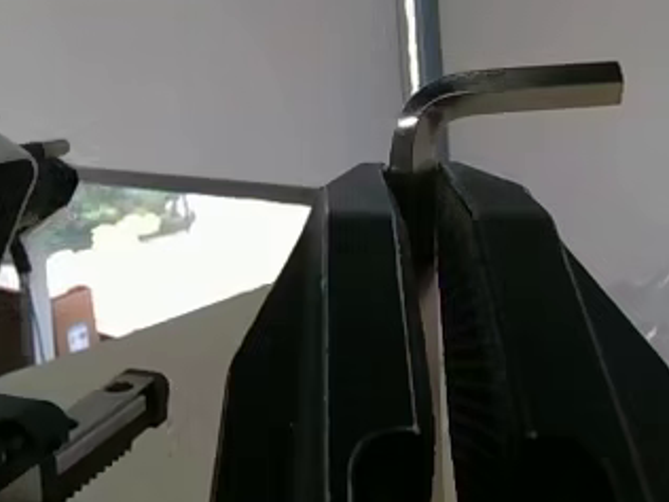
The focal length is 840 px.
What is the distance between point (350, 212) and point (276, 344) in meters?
0.016

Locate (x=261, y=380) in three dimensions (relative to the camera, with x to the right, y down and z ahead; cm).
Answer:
(-0.6, 1.0, 6.8)

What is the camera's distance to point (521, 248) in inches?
2.97

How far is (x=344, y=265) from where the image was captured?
72 mm

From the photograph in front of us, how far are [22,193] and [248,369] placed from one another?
0.285 feet

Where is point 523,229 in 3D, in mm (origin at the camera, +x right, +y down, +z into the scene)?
(17, -2, 77)

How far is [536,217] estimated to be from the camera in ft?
0.259

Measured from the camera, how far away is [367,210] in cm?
8.0

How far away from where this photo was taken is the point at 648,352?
0.070 meters

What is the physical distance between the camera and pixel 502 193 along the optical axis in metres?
0.084

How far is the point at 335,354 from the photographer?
0.212 feet

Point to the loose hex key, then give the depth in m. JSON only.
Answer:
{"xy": [502, 90], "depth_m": 0.100}

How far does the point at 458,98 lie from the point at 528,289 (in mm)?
33

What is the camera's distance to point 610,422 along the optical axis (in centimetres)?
6.4
